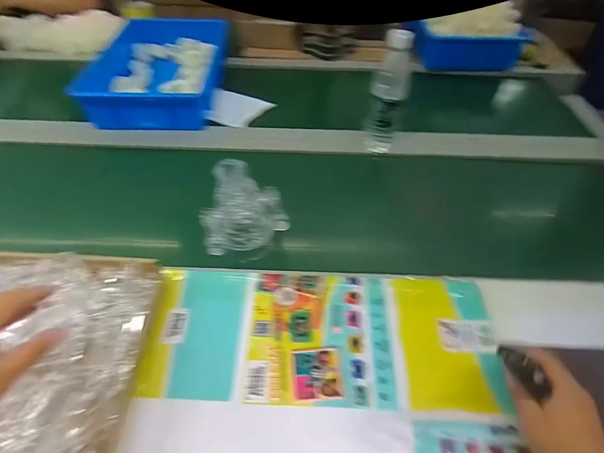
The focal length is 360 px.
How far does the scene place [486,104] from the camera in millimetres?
1131

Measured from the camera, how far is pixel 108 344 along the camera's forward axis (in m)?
0.425

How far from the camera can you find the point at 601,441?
0.332 metres

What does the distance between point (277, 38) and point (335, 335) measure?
0.898 meters

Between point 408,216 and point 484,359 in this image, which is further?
point 408,216

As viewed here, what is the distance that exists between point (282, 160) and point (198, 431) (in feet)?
2.409

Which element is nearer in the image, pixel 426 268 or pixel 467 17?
pixel 426 268

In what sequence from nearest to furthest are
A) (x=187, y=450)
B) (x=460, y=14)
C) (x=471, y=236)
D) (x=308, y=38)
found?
1. (x=187, y=450)
2. (x=471, y=236)
3. (x=460, y=14)
4. (x=308, y=38)

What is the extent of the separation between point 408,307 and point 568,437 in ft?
0.710

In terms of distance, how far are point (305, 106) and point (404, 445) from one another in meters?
1.268

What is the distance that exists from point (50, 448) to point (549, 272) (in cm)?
104.0

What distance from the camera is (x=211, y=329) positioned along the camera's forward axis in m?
0.485

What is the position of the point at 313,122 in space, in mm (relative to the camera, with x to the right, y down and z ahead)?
(49, -424, 1465)

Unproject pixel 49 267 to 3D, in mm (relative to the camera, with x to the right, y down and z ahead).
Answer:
(-328, 53, 466)

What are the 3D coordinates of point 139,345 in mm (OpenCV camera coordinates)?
(-194, 142, 429)

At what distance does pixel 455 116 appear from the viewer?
3.859 feet

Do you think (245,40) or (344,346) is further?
(245,40)

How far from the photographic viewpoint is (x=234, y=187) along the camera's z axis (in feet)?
2.008

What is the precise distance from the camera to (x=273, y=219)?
559 millimetres

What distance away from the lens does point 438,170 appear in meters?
0.805

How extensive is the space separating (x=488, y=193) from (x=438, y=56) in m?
0.471

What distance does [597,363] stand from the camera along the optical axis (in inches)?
18.44

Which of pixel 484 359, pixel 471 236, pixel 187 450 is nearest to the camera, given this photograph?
pixel 187 450
